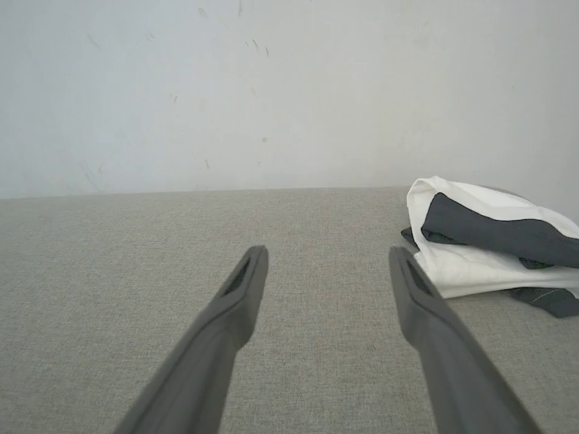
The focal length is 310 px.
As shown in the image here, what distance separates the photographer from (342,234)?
34.8cm

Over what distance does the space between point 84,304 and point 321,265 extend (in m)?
0.209

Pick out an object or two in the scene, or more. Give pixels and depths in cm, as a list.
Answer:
- garment [480, 267]: 24.1 cm

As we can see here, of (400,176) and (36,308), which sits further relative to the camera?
(400,176)

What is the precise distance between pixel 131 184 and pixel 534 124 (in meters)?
0.832

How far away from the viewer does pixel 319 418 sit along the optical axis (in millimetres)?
191

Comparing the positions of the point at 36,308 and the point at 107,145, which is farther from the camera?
the point at 107,145

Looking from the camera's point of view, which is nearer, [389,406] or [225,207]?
[389,406]

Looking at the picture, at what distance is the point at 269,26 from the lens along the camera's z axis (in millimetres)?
504

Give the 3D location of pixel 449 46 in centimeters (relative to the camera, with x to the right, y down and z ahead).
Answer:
(27.0, -29.2, 48.3)

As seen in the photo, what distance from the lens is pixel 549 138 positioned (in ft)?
1.774

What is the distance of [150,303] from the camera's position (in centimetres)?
27.9

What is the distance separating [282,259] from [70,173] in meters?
0.606

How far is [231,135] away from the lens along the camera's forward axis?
0.613 meters

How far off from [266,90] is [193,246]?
13.46 inches

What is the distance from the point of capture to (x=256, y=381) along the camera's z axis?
21.3cm

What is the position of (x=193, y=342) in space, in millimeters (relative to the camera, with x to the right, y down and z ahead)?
(-22, 28, 73)

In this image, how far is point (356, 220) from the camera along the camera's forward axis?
377mm
